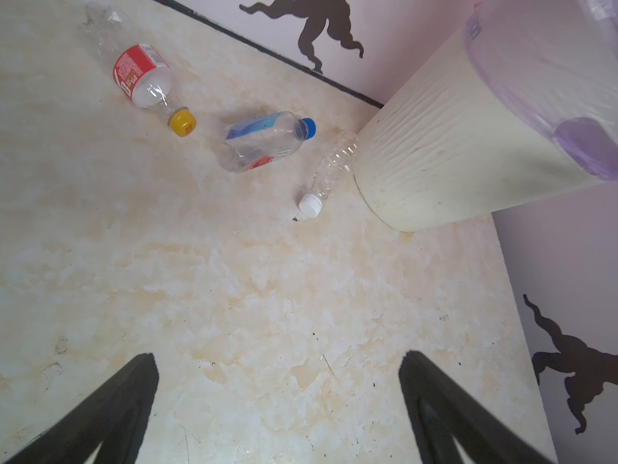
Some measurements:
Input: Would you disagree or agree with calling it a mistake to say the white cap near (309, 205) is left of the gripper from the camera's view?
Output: Agree
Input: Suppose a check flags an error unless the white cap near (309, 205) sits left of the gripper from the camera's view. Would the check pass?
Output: No
